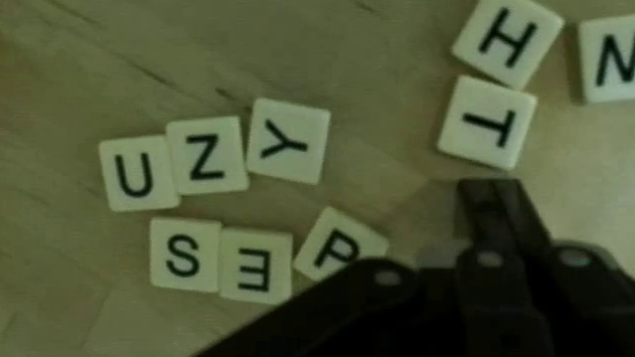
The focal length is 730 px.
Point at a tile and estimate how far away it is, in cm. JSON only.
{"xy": [509, 34], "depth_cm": 16.4}
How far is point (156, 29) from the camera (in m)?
0.181
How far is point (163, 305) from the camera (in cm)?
19.7
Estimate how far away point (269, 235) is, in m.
0.184
